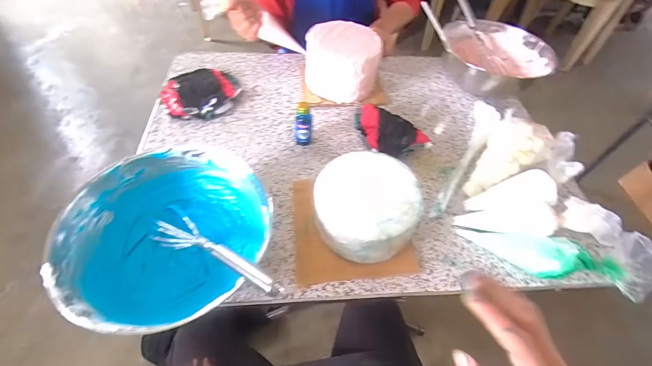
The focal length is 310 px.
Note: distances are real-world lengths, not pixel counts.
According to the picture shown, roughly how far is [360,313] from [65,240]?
0.47 meters

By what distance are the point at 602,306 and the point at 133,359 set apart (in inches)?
63.75

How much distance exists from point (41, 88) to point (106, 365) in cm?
140.8

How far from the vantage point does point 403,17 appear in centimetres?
93.2

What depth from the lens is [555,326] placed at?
1261 mm

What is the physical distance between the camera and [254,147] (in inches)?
22.57

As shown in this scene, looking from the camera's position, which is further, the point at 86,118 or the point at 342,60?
the point at 86,118

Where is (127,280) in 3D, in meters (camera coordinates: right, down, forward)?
(-0.254, 0.125, 0.396)

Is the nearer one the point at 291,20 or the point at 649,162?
the point at 291,20

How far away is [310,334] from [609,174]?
1600mm

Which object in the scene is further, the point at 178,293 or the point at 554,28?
the point at 554,28

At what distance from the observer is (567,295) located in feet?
4.02

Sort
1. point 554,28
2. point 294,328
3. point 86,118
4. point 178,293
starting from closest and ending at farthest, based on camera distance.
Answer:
1. point 178,293
2. point 294,328
3. point 86,118
4. point 554,28

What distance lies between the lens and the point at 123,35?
187.5cm

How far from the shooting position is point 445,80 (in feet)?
2.43

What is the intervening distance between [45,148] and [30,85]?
1.070 feet

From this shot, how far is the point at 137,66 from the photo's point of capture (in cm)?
194.7

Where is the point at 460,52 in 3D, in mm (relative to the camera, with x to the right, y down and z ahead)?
(321, -312, 742)

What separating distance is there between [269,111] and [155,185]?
271mm

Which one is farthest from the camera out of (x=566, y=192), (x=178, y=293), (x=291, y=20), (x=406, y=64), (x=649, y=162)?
(x=649, y=162)

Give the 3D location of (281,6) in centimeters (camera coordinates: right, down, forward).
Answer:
(-12.4, -49.1, 85.9)

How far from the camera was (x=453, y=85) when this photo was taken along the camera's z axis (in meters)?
0.73

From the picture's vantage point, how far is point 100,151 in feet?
4.92
